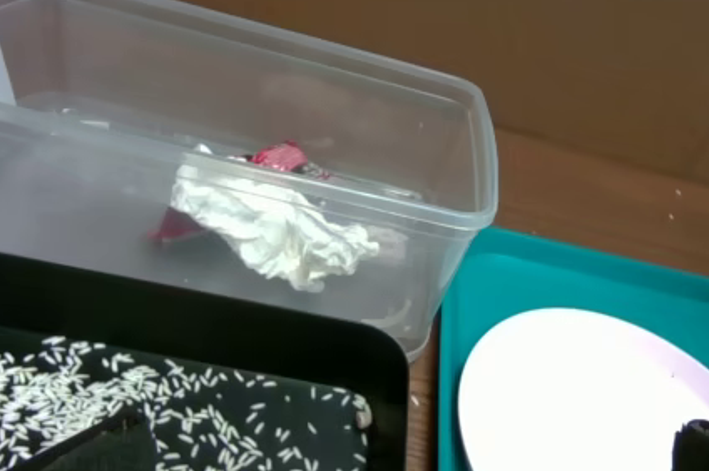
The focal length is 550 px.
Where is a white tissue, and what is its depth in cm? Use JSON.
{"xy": [298, 248], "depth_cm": 27.3}
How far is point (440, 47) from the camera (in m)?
0.567
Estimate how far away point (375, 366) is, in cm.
27.3
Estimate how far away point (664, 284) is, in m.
0.429
